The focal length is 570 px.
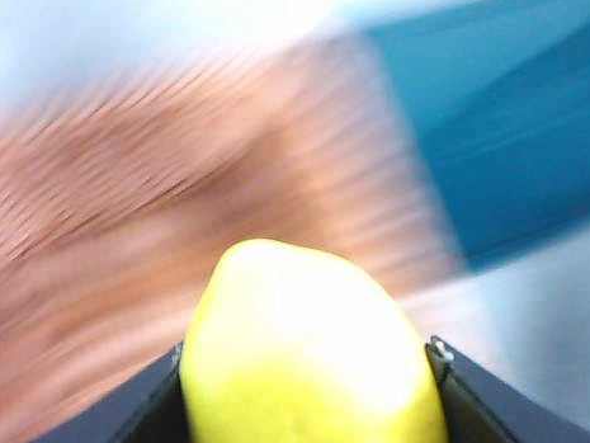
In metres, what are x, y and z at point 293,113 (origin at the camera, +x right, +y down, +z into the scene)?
(-0.001, -0.050, 0.270)

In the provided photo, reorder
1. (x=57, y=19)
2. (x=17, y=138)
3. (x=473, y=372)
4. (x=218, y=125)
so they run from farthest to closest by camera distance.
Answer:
(x=57, y=19), (x=218, y=125), (x=17, y=138), (x=473, y=372)

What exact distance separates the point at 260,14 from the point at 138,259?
0.146 meters

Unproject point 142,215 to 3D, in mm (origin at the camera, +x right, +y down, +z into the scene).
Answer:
(-73, -3, 280)

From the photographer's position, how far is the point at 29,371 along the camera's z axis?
25.4 centimetres

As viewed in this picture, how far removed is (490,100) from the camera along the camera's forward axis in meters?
0.329

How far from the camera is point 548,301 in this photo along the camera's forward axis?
0.320 m

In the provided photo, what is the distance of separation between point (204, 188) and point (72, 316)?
8.5cm

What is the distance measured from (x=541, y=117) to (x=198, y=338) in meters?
0.288

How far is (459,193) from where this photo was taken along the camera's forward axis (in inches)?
12.45

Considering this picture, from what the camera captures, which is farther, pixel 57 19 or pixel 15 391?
pixel 57 19

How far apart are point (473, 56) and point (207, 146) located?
0.533 feet

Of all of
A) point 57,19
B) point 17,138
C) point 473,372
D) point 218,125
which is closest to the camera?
point 473,372

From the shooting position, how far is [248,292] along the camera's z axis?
0.356 ft

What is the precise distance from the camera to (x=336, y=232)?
26.5 centimetres

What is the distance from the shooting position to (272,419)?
0.096 m

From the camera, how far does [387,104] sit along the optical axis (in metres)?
0.318

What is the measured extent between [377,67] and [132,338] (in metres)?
0.191

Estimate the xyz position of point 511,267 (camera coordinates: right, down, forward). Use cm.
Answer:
(12.1, 2.6, 31.9)

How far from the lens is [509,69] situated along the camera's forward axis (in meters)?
0.334

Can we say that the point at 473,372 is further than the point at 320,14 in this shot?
No

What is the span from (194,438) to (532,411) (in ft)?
0.199

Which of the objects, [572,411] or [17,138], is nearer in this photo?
[17,138]
